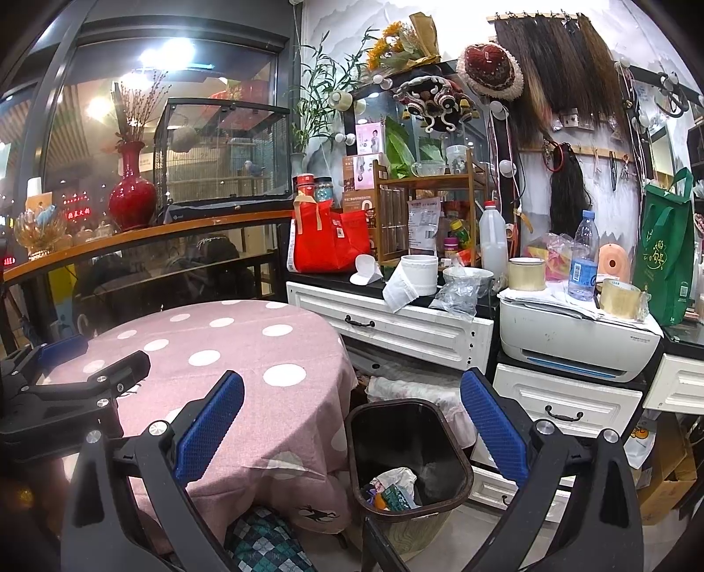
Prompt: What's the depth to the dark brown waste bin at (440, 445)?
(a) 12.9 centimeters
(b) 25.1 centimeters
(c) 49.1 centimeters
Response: (c)

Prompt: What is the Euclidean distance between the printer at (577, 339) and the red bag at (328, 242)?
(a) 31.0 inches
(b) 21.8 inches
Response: (a)

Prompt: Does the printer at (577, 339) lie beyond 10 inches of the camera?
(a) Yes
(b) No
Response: (a)

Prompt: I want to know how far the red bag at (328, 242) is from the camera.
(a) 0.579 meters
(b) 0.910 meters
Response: (b)

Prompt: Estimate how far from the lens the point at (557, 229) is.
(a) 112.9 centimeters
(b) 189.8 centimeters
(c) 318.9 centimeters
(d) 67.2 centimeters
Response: (d)

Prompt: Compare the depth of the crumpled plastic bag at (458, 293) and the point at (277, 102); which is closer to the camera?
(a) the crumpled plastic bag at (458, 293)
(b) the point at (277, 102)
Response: (a)

